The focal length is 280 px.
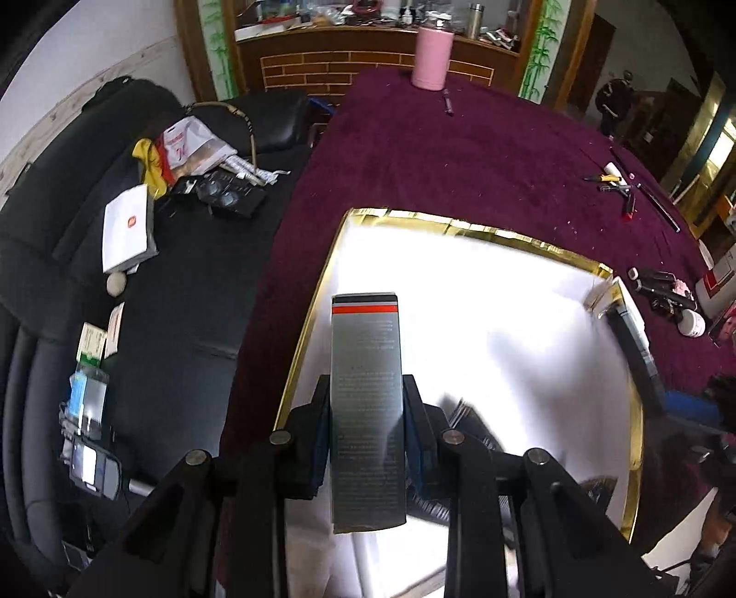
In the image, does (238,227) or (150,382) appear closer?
(150,382)

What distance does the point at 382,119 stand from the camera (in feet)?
1.098

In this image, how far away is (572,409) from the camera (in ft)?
0.521

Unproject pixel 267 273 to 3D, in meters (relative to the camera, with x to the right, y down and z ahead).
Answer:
(-0.078, -0.028, 0.211)

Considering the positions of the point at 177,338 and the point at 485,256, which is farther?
the point at 177,338

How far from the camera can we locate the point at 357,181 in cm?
26.1

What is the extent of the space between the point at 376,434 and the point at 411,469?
0.019m

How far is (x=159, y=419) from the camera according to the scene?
44.6 cm

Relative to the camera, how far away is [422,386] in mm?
166

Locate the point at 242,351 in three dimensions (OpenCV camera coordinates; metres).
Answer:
(-0.086, 0.029, 0.181)

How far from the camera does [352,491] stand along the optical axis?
8.5 centimetres

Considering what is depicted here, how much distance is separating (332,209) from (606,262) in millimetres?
315

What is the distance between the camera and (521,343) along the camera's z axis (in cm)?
18.1

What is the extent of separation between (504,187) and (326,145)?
0.706 ft

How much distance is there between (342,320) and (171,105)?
52.27 inches

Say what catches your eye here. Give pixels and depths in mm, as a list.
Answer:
- grey carton [368,405]: 99 mm
- black leather sofa [192,294]: 578 mm
- white tray [506,321]: 188 mm
- dark maroon cloth [483,152]: 314 mm

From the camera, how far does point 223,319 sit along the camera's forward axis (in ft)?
1.821

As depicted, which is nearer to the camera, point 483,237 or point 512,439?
point 512,439
